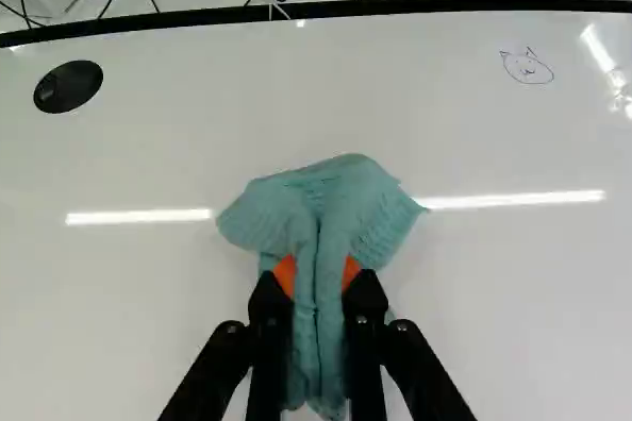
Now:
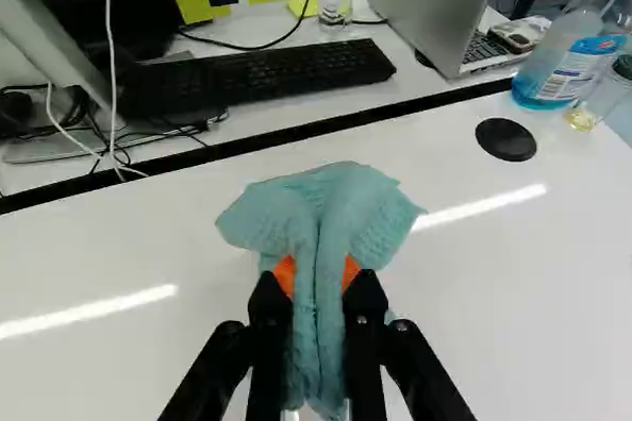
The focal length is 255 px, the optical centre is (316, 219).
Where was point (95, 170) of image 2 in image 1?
[249, 3]
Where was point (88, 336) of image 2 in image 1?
[254, 135]
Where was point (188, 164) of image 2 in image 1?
[335, 14]
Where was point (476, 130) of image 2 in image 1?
out of view
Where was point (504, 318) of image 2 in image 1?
out of view
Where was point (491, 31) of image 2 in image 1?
out of view
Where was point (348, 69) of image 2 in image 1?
out of view
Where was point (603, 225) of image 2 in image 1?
out of view
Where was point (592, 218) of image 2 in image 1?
out of view
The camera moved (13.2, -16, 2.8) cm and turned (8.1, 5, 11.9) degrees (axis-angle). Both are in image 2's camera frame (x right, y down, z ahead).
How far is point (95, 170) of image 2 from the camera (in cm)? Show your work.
Same point in image 1: (249, 3)
Lens distortion: small
Corrected for the turn = (249, 3) rotated by (-8.1, -5, -11.9) degrees = (195, 71)
Parallax in x = 195 - 95 = 100 px
Pixels from centre = 195 - 316 = -121 px
Depth = (focal length · move right - pixels from centre · move ahead) / parallax = (255 · 13.2 - (-121) · 2.8) / 100 = (3366 - (-338.8)) / 100 = 3704.8 / 100 = 37.0 cm
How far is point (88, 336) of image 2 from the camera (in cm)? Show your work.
Same point in image 1: (254, 135)
Lens distortion: small
Corrected for the turn = (254, 135) rotated by (-8.1, -5, -11.9) degrees = (220, 188)
Parallax in y = 188 - 336 = -148 px
Pixels from centre = 188 - 219 = -31 px
Depth = (focal length · move down - pixels from centre · move ahead) / parallax = (255 · (-16) - (-31) · 2.8) / (-148) = (-4080 - (-86.8)) / (-148) = -3993.2 / (-148) = 27.0 cm
